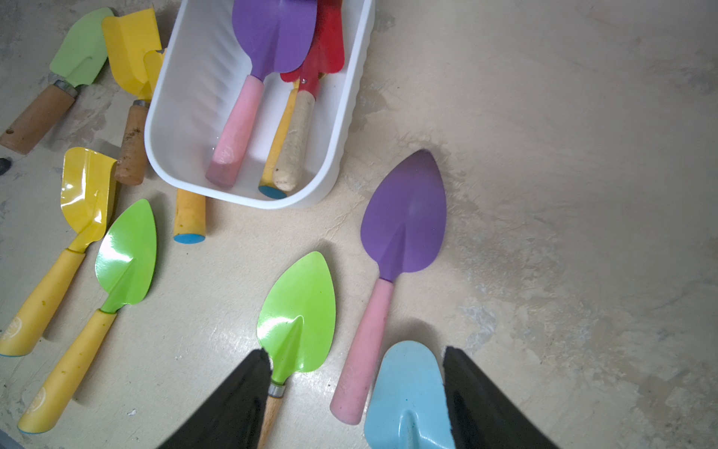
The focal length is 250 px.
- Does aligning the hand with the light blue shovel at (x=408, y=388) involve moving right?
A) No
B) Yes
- B)
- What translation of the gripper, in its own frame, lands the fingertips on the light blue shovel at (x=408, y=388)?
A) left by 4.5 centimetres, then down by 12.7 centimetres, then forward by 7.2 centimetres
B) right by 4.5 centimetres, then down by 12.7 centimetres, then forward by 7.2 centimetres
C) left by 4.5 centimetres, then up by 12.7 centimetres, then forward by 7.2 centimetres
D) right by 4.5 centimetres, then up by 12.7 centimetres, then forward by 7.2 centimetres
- B)
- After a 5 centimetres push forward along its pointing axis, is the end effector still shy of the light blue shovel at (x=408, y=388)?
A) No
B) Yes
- B)
